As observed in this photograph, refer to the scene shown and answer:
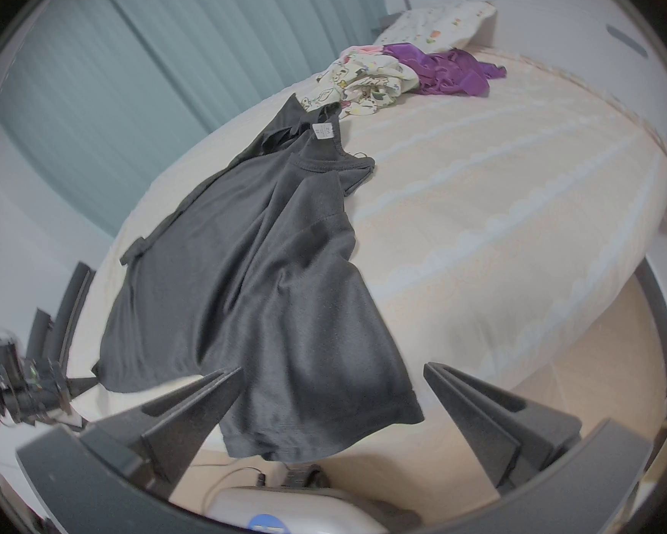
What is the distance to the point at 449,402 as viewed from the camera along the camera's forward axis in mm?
65

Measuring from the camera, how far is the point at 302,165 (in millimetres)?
203

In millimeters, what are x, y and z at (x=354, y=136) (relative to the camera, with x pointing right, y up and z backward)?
(32, 192, -259)

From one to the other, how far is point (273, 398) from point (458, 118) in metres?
0.377

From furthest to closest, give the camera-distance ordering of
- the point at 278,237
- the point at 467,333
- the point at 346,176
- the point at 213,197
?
the point at 213,197 → the point at 346,176 → the point at 278,237 → the point at 467,333

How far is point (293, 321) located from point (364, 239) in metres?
0.085

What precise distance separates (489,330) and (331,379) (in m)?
0.100

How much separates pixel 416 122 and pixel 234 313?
326mm

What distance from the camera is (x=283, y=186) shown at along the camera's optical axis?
0.202 meters

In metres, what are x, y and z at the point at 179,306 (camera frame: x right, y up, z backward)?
(-0.181, -0.046, -0.192)

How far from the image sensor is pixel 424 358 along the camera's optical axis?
0.104 metres

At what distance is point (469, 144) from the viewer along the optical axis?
179mm

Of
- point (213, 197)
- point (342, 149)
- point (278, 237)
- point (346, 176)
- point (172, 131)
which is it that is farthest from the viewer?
point (172, 131)

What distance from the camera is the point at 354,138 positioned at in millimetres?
256

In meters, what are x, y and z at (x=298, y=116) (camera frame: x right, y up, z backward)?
(-0.058, 0.260, -0.288)

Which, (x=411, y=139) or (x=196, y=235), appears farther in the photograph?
(x=196, y=235)

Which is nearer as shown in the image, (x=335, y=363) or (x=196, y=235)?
(x=335, y=363)

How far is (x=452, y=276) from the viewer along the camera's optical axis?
0.121 m

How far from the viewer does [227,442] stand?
105 mm

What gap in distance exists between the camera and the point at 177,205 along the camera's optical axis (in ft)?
1.316

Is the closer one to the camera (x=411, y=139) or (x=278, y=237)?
(x=278, y=237)

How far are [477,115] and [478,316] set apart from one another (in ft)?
0.966

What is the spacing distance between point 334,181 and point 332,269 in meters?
0.081
